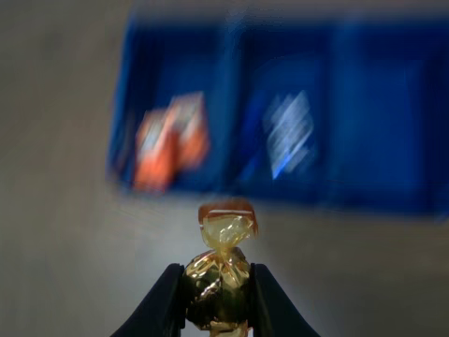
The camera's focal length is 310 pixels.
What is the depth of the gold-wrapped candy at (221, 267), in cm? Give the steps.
Physical size ~ 1.8 cm
Edges: (188, 264), (248, 270)
Size in pixels = sqrt((248 - 188)**2 + (270 - 264)**2) = 60 px
Depth = focal length * physical size / size in pixels = 310 * 1.8 / 60 = 9.3 cm
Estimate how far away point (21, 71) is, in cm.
36.3
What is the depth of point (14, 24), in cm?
37.4
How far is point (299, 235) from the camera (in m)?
0.301
